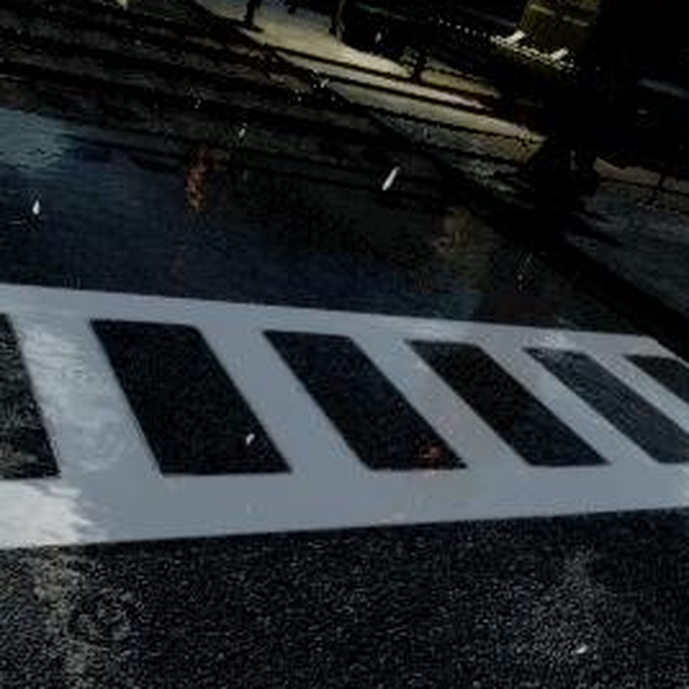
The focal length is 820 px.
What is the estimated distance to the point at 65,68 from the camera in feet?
40.6

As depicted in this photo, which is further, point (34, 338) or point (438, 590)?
point (34, 338)

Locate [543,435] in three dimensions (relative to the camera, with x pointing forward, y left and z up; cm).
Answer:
(658, -153, -75)

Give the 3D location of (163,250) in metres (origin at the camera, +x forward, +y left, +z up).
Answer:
(7.51, 1.67, 0.82)

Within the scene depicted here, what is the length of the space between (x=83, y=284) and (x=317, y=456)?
2.49m

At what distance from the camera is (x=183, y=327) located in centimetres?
625

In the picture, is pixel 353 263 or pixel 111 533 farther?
pixel 353 263

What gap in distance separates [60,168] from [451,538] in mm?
5984

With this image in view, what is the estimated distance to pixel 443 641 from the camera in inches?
159

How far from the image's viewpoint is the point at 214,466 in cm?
475

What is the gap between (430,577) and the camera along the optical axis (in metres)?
4.48

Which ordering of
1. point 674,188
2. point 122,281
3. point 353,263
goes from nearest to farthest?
point 122,281, point 353,263, point 674,188

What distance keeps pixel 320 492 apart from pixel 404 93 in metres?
15.4

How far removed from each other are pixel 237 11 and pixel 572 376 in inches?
767

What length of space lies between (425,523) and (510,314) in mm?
4407

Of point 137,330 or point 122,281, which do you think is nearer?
point 137,330

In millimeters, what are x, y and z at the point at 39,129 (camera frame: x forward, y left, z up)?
(9601, 3539, 2422)

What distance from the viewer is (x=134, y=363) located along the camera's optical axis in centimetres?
553

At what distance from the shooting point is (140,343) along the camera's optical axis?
5.81 meters

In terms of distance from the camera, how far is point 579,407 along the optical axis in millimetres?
7318

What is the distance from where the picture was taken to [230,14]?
23067 mm

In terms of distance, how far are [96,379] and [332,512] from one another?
5.82ft

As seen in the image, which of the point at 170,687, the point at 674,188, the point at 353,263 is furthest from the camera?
the point at 674,188
